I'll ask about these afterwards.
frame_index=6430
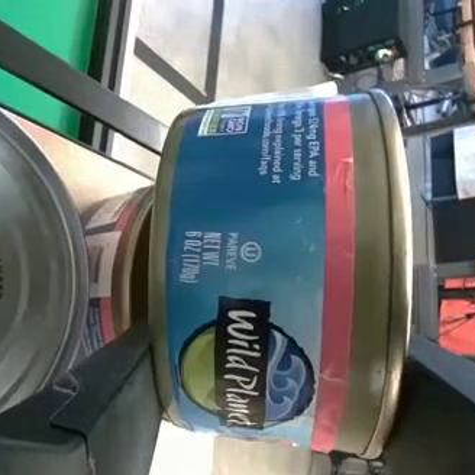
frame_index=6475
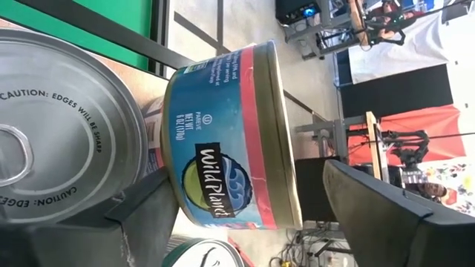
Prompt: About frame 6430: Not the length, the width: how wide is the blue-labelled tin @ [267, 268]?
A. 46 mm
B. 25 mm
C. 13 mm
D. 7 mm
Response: A

